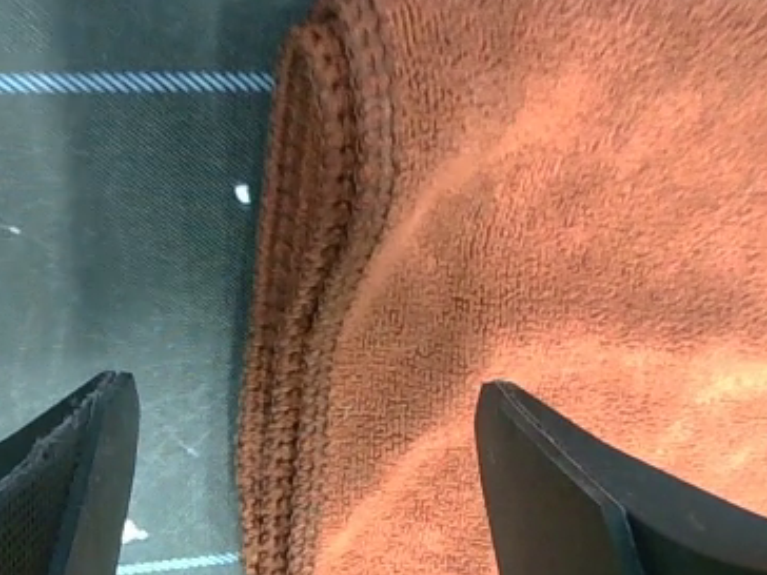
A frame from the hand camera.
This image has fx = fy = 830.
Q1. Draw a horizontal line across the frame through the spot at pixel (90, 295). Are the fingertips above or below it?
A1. below

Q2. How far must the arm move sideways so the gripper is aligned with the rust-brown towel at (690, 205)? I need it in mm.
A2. right by 72 mm

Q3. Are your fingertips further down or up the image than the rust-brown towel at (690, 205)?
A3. down

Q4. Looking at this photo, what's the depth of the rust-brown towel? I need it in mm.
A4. approximately 155 mm

